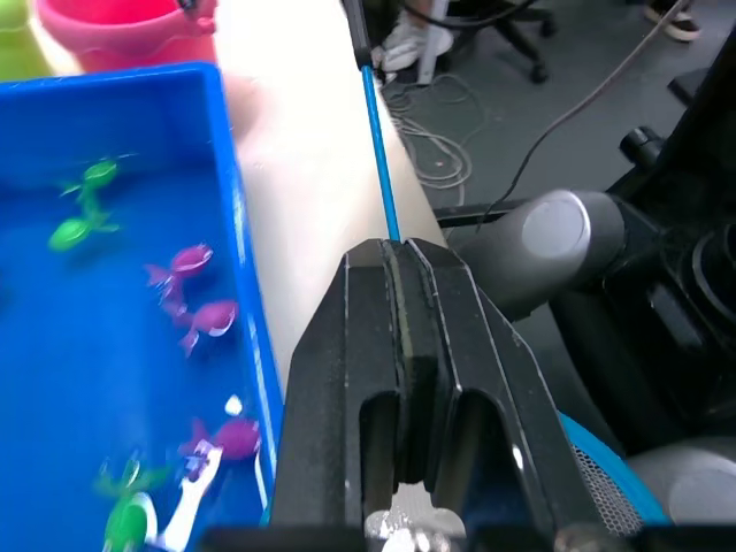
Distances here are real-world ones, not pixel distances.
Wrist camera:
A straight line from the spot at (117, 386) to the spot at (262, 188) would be 15.4 cm long.
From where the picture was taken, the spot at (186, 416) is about 21.7 cm away.
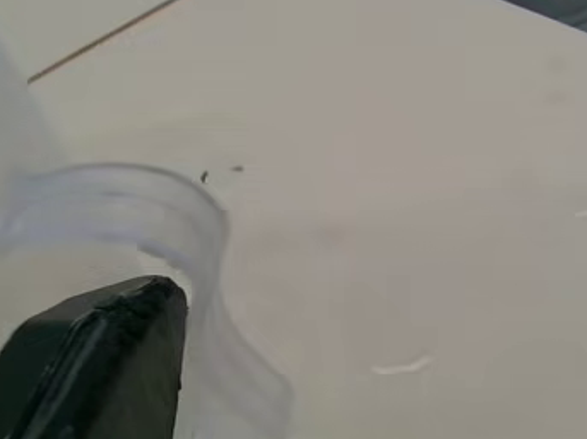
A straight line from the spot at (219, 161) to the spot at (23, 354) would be 16.5 cm long.
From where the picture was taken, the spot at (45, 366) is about 6.6 cm away.
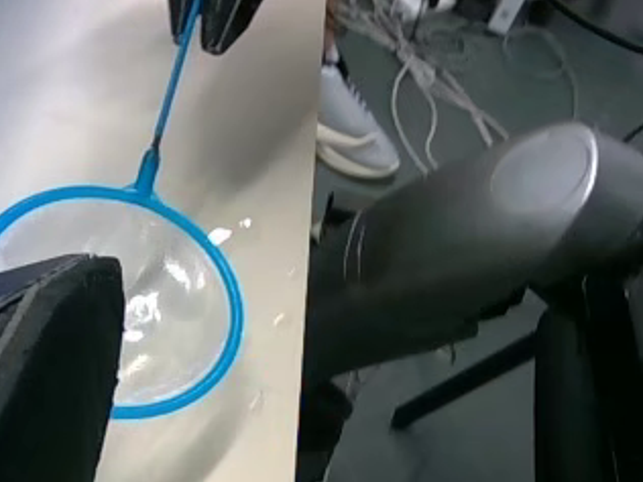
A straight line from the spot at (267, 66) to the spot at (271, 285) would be 12.7 cm long.
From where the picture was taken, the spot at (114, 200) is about 28.7 cm away.
